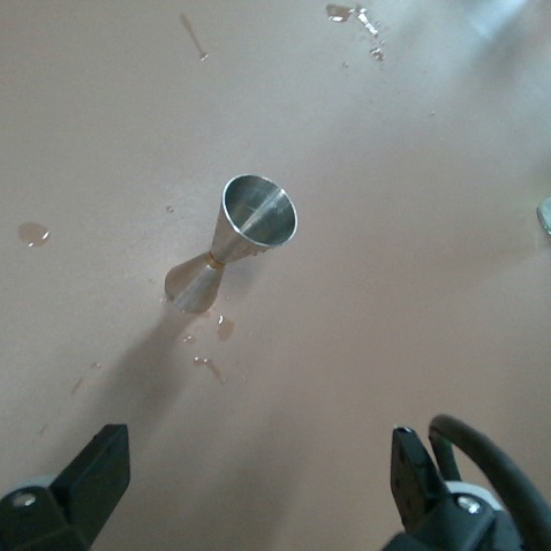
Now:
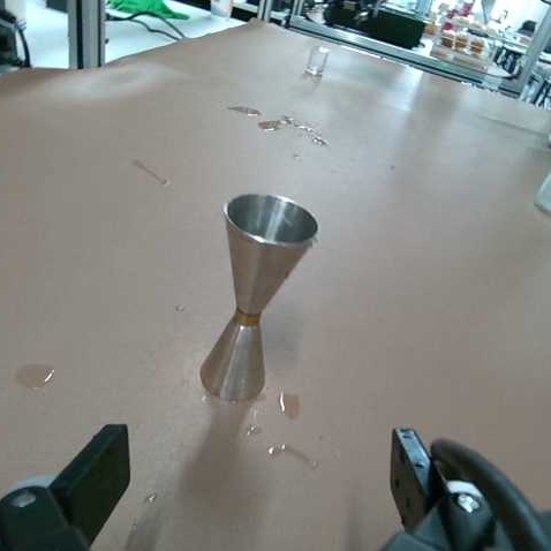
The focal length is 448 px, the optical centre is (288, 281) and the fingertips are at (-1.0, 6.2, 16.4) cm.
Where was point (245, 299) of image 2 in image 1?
[217, 252]
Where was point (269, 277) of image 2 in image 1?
[238, 251]
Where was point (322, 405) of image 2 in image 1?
[249, 337]
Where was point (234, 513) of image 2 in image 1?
[150, 396]
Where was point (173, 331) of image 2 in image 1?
[157, 230]
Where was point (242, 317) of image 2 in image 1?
[211, 260]
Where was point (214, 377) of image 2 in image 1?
[175, 287]
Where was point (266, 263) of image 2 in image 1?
[237, 244]
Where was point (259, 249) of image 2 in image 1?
[234, 235]
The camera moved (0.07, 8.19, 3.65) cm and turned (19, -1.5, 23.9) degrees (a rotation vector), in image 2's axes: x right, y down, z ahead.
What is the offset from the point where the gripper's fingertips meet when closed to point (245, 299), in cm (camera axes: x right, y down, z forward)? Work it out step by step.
Same point in image 1: (217, 252)
Lens distortion: small
Corrected for the turn = (217, 252) rotated by (-19, 1.5, -23.9) degrees = (252, 430)
Parallax in y = 430 - 299 = 131 px
Pixels from centre = 430 - 281 = 149 px
Depth = (focal length · move down - pixels from centre · move ahead) / parallax = (448 · 8.19 - 149 · 3.65) / 131 = (3669.12 - 543.85) / 131 = 3125.27 / 131 = 23.9 cm
Right of the camera = (x - centre x) · depth / focal length = (245 - 288) · 23.9 / 448 = -2.3 cm
Down from the camera = (y - centre y) · depth / focal length = (299 - 281) · 23.9 / 448 = 1.0 cm
From the fingertips = (right, down, depth) - fingertips = (-2.3, 1.0, 23.9) - (-1.0, 6.2, 16.4) = (-1.3, -5.2, 7.5) cm
Between the fingers? no
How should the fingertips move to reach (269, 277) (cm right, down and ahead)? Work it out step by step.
Same point in image 1: (238, 251)
Lens distortion: small
Corrected for the turn = (238, 251) rotated by (-19, 1.5, -23.9) degrees = (271, 420)
Parallax in y = 420 - 277 = 143 px
Pixels from centre = 420 - 281 = 139 px
Depth = (focal length · move down - pixels from centre · move ahead) / parallax = (448 · 8.19 - 139 · 3.65) / 143 = (3669.12 - 507.35) / 143 = 3161.77 / 143 = 22.1 cm
Right of the camera = (x - centre x) · depth / focal length = (269 - 288) · 22.1 / 448 = -0.9 cm
Down from the camera = (y - centre y) · depth / focal length = (277 - 281) · 22.1 / 448 = -0.2 cm
From the fingertips = (right, down, depth) - fingertips = (-0.9, -0.2, 22.1) - (-1.0, 6.2, 16.4) = (0.1, -6.4, 5.7) cm
Between the fingers? no
